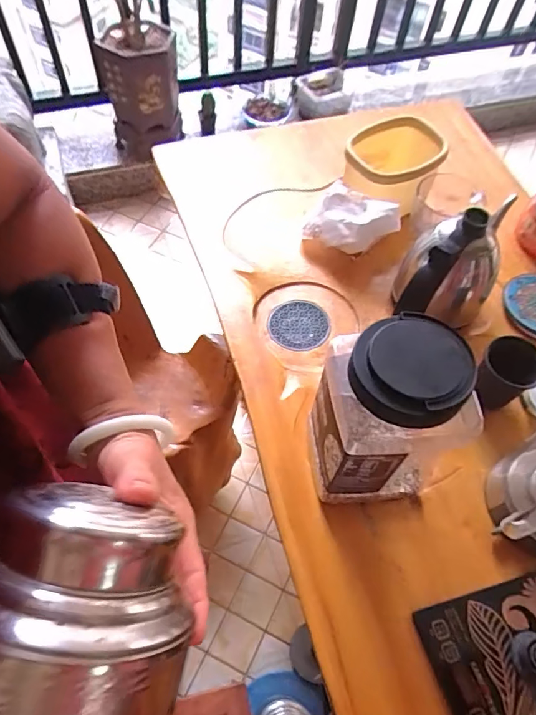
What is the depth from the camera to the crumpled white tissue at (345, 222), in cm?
69.5
